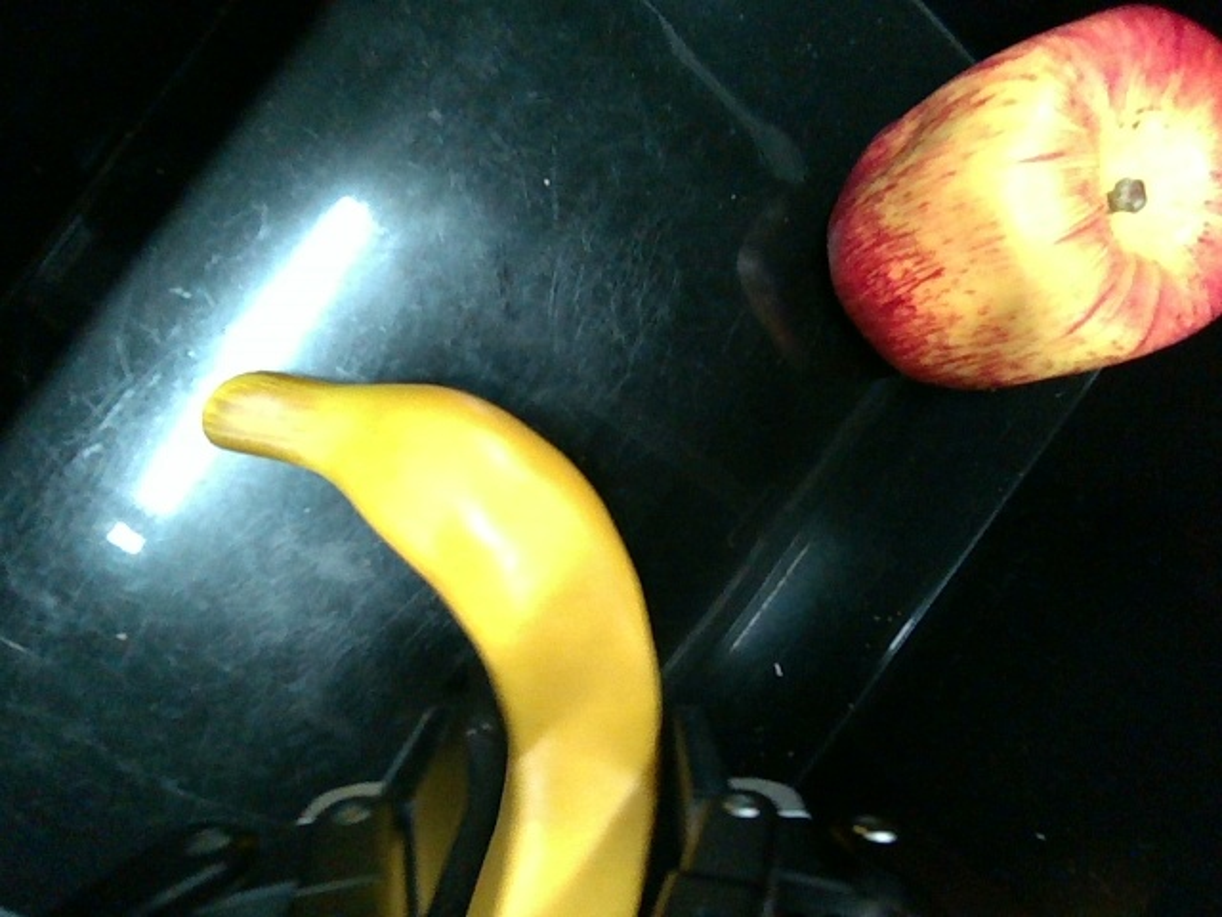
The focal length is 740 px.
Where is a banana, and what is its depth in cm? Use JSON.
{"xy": [478, 501], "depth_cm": 13.9}
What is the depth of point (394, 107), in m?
0.162
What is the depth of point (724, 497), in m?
0.188
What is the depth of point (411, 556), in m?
0.144
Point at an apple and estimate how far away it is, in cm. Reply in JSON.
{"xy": [1024, 234], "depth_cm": 12.7}
